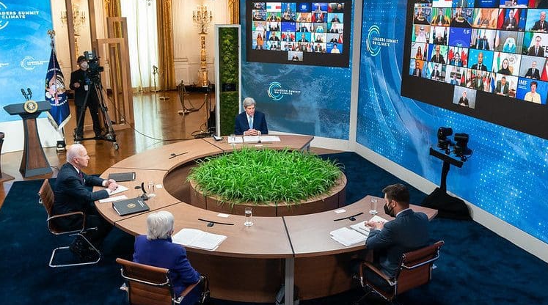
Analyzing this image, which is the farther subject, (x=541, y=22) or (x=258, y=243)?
(x=541, y=22)

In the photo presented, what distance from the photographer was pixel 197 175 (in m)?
5.96

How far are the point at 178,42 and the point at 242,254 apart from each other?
12.7 meters

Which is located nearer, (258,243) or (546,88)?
(258,243)

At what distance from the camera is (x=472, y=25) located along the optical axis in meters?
6.46

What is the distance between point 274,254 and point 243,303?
95cm

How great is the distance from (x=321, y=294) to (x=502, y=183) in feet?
9.38

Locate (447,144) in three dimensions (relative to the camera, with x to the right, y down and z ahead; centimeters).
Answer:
(225, -11, 674)

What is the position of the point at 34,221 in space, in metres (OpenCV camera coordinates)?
(-3.03, 0.87, 6.62)

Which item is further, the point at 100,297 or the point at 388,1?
the point at 388,1

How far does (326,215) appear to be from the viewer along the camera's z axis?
193 inches

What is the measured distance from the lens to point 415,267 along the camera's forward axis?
4.05 m

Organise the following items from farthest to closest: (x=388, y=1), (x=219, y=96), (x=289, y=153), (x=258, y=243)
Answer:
(x=219, y=96) → (x=388, y=1) → (x=289, y=153) → (x=258, y=243)

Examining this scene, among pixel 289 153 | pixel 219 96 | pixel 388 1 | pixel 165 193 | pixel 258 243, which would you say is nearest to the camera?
pixel 258 243

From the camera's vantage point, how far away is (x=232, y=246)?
422 centimetres

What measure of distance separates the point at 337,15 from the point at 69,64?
26.3ft

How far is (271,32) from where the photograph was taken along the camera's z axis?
31.7 ft

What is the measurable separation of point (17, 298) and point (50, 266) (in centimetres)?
63

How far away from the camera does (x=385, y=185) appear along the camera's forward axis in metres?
7.99

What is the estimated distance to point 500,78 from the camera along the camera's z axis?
20.0ft

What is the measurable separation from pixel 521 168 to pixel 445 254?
1.35m

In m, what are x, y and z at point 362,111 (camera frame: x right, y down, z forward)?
(1.60, -0.73, 9.33)

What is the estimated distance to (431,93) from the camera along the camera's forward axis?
290 inches
